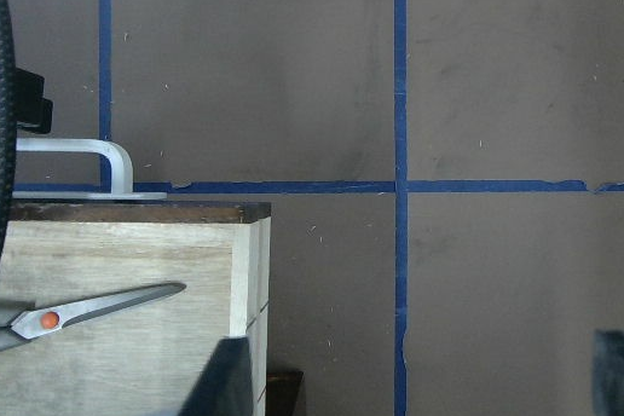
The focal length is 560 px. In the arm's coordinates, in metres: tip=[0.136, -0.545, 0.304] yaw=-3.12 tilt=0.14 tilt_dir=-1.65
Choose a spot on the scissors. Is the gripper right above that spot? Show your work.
Scissors: at (15, 324)
Going straight down, the gripper lands at: (389, 225)
Gap right in the image ≈ -0.233 m
Gap up in the image ≈ -0.041 m
Image right, in the arm's axes = (cos(yaw), sin(yaw)) = (cos(-3.12), sin(-3.12)) = (-1.000, -0.022)
Image up, in the arm's axes = (-sin(yaw), cos(yaw)) = (0.022, -1.000)
Move = gap right × image right + gap up × image up = -0.233 × (-1.000, -0.022) + (-0.041) × (0.022, -1.000) = (0.232, 0.046) m
Goal = tip + move = (0.136, -0.545) + (0.232, 0.046) = (0.368, -0.499) m
Distance to move = √(0.232² + 0.046²) = 0.237 m
Lined up (within 0.02 m)? 0.237 ≥ 0.02, so no
